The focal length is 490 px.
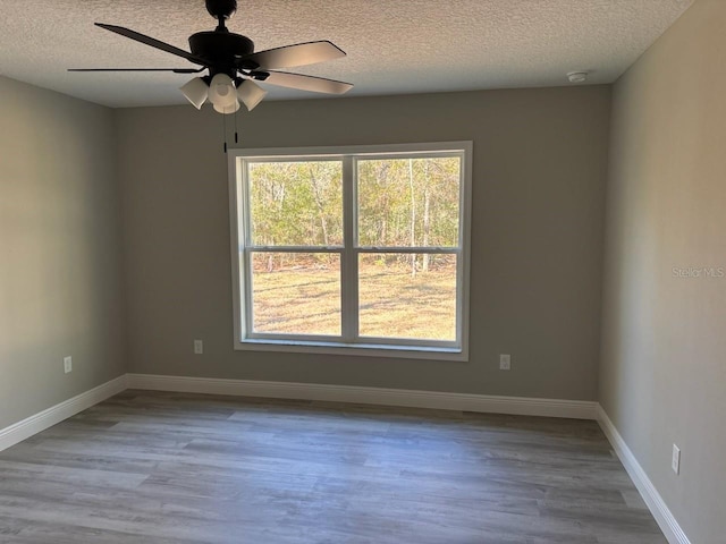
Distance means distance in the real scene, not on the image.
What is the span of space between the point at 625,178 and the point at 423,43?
4.99 feet

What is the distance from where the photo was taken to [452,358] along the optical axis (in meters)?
3.75

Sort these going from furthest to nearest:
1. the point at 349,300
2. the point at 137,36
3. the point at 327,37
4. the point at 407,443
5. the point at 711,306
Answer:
the point at 349,300 → the point at 407,443 → the point at 327,37 → the point at 711,306 → the point at 137,36

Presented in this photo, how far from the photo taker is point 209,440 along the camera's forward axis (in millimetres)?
3285

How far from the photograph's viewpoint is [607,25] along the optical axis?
232 cm

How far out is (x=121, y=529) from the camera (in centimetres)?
233

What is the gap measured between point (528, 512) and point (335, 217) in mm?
2450

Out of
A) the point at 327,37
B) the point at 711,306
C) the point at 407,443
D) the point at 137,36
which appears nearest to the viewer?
the point at 137,36

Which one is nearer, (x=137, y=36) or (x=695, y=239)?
(x=137, y=36)

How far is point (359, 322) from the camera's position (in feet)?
13.1

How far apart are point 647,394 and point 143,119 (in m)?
4.12

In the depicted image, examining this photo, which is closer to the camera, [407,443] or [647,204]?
[647,204]

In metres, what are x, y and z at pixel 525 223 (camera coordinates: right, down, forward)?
(1.18, -0.35, 3.55)

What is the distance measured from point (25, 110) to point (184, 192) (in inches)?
46.3

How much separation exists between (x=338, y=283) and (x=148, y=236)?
169 cm

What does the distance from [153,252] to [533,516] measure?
344 cm

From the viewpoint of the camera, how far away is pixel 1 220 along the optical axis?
124 inches

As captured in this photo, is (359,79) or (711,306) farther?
(359,79)

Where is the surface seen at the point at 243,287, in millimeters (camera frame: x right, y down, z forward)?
(-998, 128, 4078)

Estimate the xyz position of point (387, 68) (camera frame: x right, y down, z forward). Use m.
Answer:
(0.15, -1.24, 2.99)

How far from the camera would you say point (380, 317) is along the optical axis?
396 centimetres

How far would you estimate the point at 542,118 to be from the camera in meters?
3.46

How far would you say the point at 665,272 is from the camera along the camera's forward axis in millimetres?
2385
